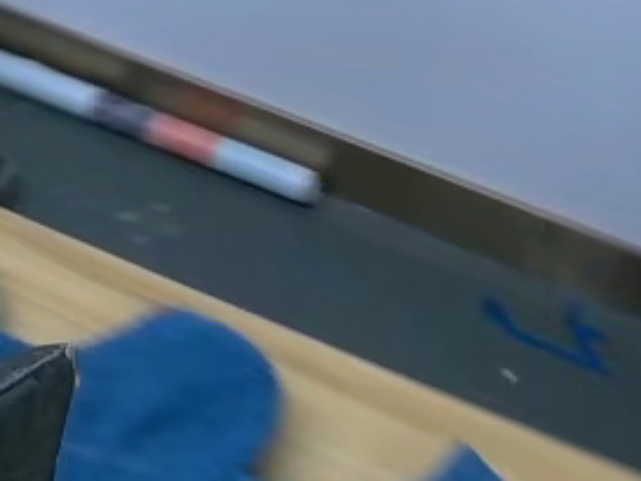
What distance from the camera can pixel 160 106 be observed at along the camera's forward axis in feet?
4.346

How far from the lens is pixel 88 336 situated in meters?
0.291

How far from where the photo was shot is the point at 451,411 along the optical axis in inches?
10.76

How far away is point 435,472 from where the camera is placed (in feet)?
0.843

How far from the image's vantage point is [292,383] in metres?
0.279

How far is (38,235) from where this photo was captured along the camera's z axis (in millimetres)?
322

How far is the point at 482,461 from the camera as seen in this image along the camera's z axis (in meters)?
0.249

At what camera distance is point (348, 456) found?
0.858ft

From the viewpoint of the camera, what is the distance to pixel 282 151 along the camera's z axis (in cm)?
130.0
